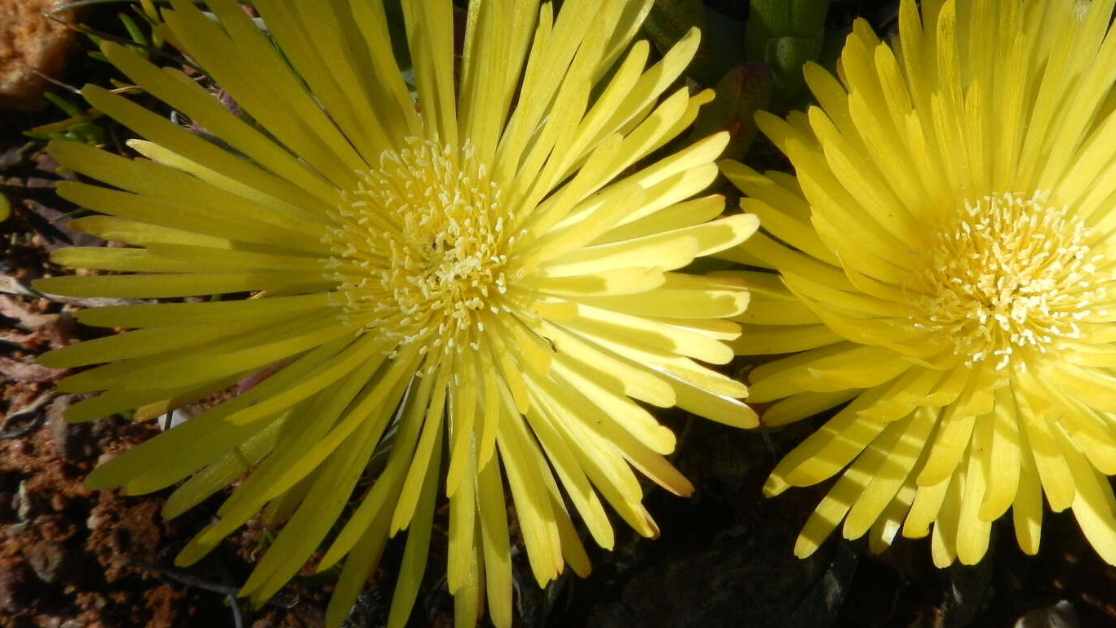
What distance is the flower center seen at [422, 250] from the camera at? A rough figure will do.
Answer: The camera is 9 cm from the flower center seen at [422, 250].
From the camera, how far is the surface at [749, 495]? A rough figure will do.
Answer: 9 cm from the camera.
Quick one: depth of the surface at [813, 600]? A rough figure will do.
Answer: Roughly 9 cm.
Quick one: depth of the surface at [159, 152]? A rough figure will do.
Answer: It's roughly 8 cm from the lens.
